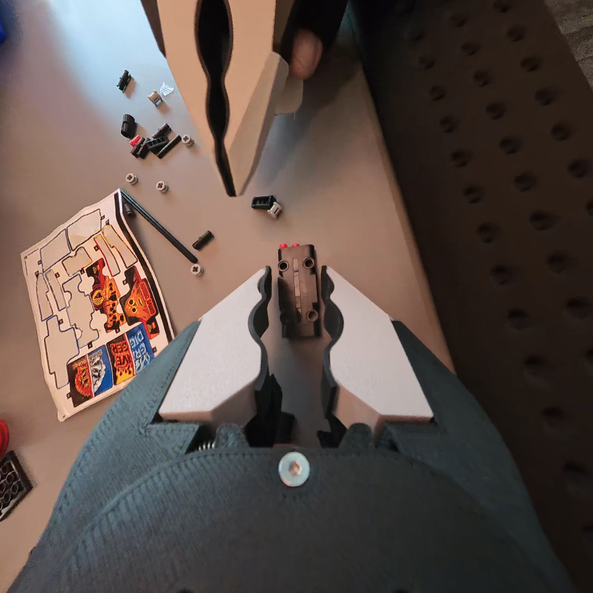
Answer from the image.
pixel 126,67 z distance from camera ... 22 centimetres.
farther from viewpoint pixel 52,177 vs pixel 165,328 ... Pixel 52,177.
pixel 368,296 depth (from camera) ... 15 centimetres.
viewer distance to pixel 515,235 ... 12 centimetres.
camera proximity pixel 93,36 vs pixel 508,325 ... Pixel 508,325.
